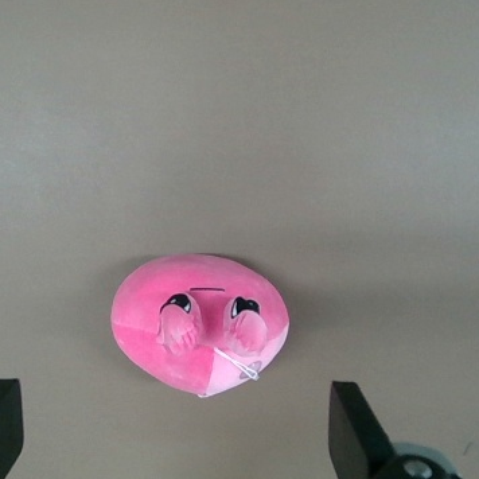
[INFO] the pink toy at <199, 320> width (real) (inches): 7
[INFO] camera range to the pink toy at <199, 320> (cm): 48
